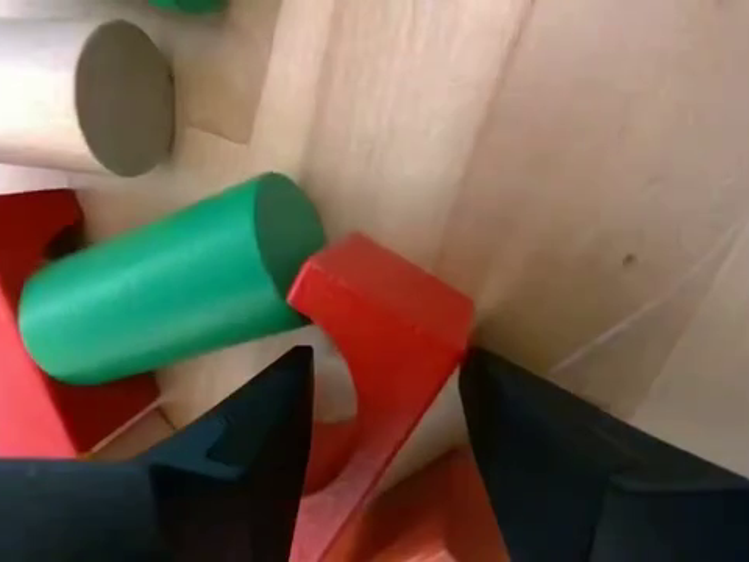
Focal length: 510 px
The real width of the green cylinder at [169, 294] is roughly 27 millimetres.
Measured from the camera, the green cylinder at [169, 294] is 92 millimetres away.
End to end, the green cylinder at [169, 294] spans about 66 millimetres.
